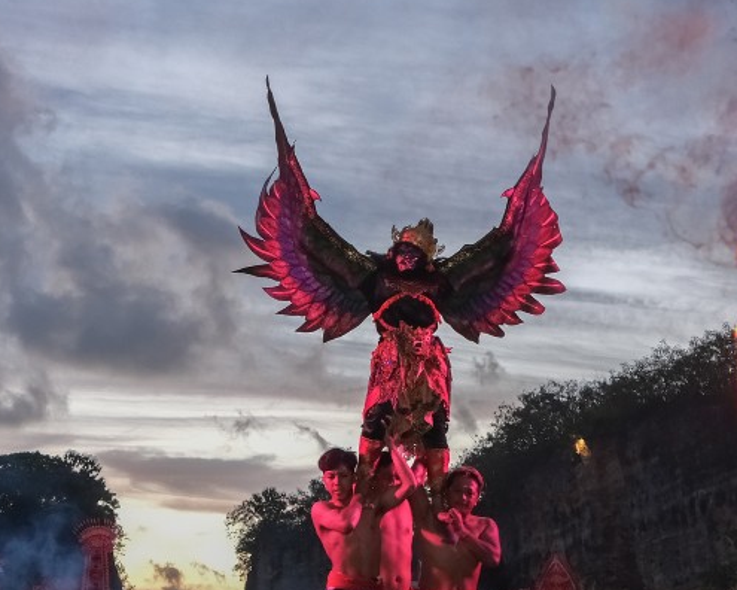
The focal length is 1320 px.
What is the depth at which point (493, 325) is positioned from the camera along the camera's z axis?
13.9 meters

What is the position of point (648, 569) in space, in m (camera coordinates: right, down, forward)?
(5.97, 5.87, 28.34)

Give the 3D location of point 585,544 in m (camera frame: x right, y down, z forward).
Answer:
(5.24, 6.02, 32.00)

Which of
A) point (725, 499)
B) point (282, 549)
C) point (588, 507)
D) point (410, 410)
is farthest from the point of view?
point (282, 549)

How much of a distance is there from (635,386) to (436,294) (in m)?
23.4

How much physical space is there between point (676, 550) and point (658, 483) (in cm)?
184

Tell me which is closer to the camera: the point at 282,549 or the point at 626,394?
the point at 626,394

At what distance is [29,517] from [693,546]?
39266 millimetres

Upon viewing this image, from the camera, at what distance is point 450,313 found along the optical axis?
45.2 ft

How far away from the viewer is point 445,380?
13059 millimetres

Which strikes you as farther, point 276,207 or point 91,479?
point 91,479

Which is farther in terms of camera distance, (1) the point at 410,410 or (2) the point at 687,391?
(2) the point at 687,391

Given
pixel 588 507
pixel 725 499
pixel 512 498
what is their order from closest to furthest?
pixel 725 499
pixel 588 507
pixel 512 498

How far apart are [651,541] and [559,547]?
19.1 feet

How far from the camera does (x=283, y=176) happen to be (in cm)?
1351

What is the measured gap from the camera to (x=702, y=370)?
3059cm

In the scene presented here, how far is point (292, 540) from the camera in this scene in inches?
2548

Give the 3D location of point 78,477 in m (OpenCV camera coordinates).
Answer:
(-14.55, 9.14, 65.54)

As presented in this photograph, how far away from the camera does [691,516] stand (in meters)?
26.7

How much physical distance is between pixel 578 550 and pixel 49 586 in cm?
1313

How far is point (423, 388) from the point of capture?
12841mm

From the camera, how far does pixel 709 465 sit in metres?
26.5

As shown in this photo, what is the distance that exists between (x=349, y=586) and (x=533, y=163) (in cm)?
694
